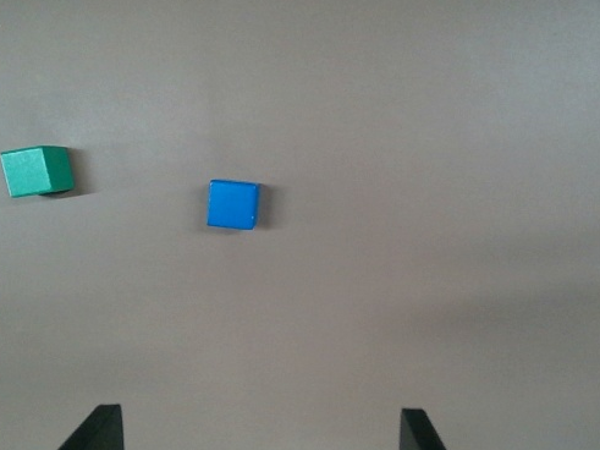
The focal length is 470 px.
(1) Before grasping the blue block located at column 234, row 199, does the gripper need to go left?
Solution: Yes
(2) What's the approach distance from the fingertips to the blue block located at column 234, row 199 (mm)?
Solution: 357
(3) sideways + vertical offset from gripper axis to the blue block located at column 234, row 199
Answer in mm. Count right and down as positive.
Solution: -54, -70
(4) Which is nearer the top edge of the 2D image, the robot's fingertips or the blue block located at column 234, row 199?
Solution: The blue block located at column 234, row 199
